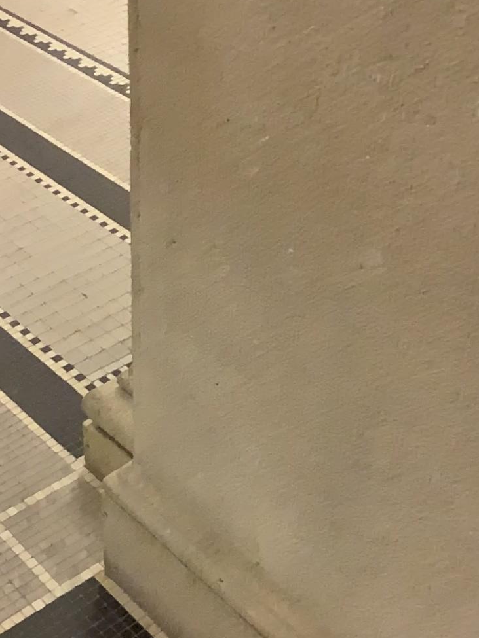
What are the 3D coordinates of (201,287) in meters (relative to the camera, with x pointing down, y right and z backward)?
(-0.04, -0.05, -1.27)

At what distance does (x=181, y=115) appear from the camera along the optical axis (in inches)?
45.7

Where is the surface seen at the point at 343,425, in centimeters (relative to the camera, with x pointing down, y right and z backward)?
(12, 11, -116)

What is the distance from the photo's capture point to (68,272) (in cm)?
245

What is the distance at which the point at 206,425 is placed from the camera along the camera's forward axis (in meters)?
1.37

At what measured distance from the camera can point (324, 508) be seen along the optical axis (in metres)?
1.25

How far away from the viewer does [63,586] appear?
5.64 ft

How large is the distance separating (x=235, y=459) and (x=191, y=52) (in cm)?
52

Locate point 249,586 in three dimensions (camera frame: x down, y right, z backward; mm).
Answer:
(368, 15, -1419)

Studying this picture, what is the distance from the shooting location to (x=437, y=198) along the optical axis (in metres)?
0.94

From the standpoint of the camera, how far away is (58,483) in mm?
1898

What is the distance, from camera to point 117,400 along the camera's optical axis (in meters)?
1.82

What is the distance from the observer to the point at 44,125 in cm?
304
